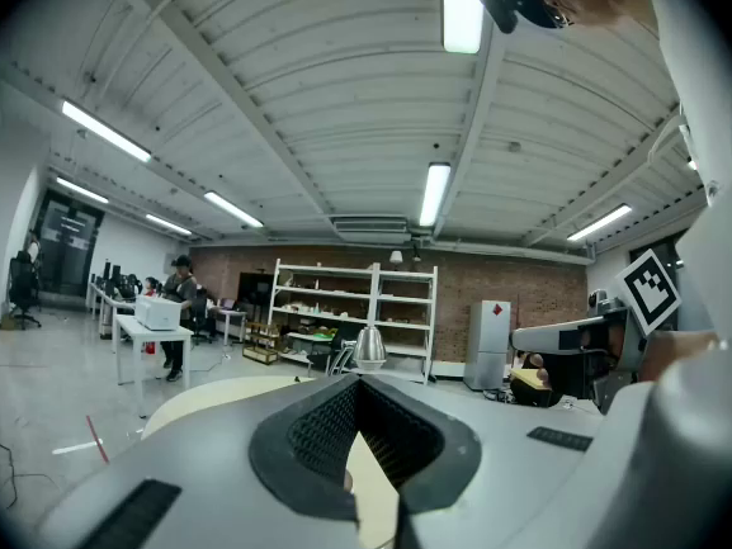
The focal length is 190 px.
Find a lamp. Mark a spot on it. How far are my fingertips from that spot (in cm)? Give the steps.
Where the fingertips would meet: pixel (368, 370), depth ≈ 11.0 cm
Lamp: pixel (368, 345), depth ≈ 31.6 cm
Ahead = object depth - fingertip depth = 31.6 - 11.0 = 20.6 cm
Right of the fingertips ≈ 1.4 cm
Down from the fingertips ≈ 5.4 cm
Straight-line distance = √(ahead² + right² + down²) = √(20.6² + 1.4² + 5.4²) = 21.3 cm
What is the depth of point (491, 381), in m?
2.535
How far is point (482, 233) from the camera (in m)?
3.328
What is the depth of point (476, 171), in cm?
184.3
